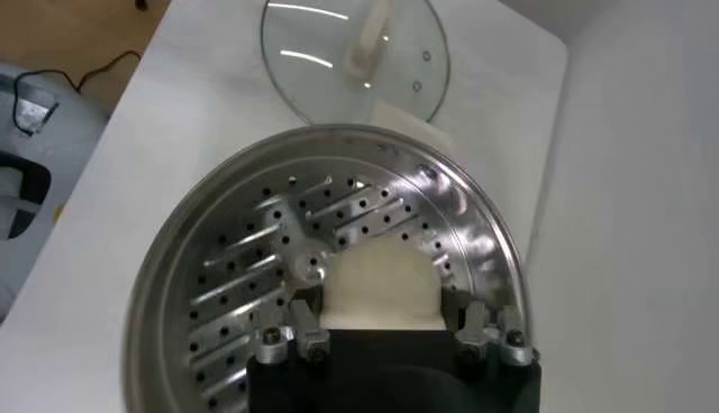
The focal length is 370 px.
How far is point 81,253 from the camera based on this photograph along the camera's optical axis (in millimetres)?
398

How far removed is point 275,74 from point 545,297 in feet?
1.578

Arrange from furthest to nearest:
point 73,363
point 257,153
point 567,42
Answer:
point 567,42 → point 73,363 → point 257,153

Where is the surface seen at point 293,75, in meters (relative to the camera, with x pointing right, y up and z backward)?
(-0.094, 0.179, -0.495)

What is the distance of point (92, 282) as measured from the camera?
0.397m

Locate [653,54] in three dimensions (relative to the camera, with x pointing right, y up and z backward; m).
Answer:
(0.396, 0.210, -0.499)

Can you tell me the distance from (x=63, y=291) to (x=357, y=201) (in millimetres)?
332

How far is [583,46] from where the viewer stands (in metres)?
0.635

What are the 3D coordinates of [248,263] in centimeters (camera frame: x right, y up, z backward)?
(-9.6, -4.6, -30.9)

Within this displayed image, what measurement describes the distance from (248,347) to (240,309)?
1.24 inches

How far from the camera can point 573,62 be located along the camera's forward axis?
64.4cm

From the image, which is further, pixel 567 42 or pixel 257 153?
pixel 567 42

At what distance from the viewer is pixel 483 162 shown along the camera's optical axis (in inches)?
22.26

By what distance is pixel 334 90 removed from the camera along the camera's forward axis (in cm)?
50.7

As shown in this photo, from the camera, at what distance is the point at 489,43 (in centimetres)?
59.8

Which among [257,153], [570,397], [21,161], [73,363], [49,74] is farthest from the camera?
[49,74]

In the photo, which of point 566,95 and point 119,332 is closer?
point 119,332

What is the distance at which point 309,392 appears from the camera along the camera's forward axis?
0.422 ft

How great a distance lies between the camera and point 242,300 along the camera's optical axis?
30.2cm

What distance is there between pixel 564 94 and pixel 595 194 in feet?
0.734

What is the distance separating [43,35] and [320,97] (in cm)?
104.5

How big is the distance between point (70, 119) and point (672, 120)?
1126 millimetres

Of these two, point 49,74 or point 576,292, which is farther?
point 49,74
